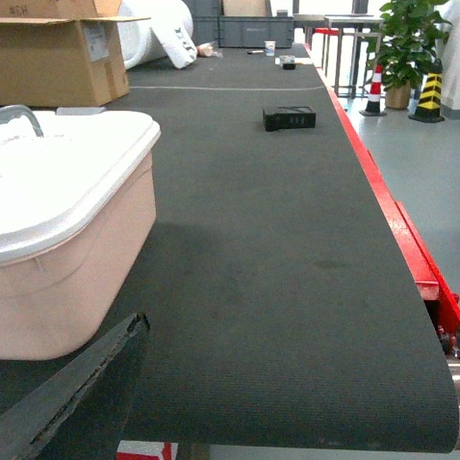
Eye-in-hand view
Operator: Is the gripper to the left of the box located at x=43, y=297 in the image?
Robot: No.
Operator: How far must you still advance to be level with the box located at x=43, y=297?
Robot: 160 millimetres.
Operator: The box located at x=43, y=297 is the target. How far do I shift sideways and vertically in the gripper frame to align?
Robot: Left by 188 millimetres, then down by 123 millimetres.
